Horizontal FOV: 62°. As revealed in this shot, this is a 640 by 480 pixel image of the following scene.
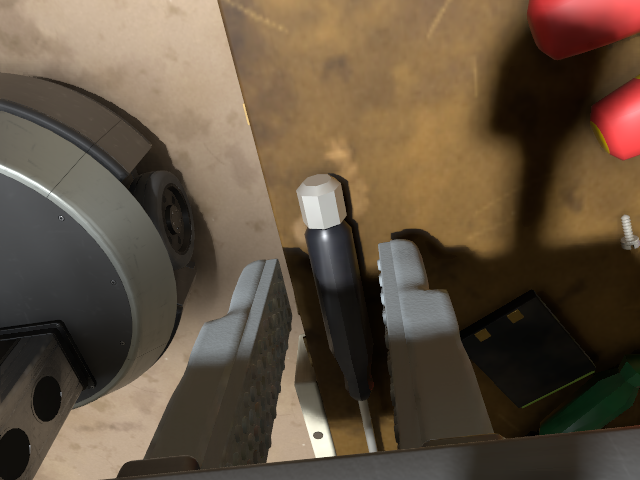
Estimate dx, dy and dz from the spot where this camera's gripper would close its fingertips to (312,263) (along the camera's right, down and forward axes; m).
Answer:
(-0.006, -0.005, 0.004)

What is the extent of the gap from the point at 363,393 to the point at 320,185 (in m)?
0.077

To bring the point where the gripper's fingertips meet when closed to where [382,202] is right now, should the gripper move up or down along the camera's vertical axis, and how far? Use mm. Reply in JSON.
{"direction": "up", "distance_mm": 22}

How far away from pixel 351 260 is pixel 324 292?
0.013 metres

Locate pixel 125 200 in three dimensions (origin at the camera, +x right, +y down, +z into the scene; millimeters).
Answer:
(-270, -55, 744)

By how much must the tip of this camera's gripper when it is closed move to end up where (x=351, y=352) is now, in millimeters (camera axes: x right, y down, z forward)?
(6, 24, 15)

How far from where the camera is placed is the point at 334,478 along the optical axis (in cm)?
6.1

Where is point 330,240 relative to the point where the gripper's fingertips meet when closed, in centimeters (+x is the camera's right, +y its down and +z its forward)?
(-0.1, -1.1, -0.5)

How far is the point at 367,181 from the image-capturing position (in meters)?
0.153

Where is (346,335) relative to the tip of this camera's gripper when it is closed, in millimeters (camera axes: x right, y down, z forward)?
(4, 18, 11)

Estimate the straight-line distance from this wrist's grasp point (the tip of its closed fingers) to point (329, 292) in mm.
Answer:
6

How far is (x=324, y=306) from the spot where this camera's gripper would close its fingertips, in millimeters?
12

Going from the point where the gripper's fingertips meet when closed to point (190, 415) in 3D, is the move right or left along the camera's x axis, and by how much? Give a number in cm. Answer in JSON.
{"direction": "left", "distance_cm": 2.7}

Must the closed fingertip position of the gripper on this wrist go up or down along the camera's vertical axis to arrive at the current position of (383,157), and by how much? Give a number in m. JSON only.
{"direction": "up", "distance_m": 0.034}

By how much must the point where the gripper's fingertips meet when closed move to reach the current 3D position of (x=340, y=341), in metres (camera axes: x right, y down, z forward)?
(0.002, 0.020, 0.014)

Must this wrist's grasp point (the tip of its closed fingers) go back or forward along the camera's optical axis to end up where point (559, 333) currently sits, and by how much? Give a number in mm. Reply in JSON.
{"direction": "forward", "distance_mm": 20}

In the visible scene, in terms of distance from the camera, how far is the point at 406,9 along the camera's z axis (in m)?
0.129

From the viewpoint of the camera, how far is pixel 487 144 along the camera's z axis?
14.6 centimetres

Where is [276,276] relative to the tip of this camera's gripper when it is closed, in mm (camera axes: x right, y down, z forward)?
(-16, -2, -8)
